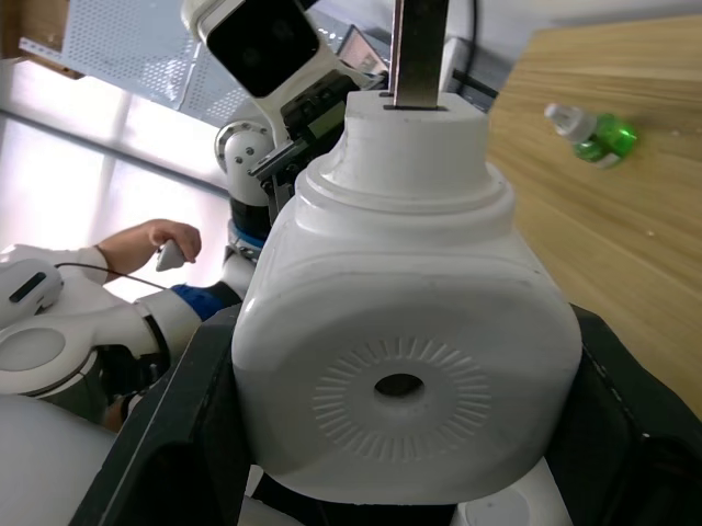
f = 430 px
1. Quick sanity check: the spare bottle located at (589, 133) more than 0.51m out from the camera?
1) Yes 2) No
2
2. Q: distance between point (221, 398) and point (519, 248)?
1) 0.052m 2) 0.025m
1
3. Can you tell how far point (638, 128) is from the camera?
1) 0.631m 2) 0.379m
2
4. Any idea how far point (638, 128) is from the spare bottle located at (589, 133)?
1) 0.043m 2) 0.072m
1
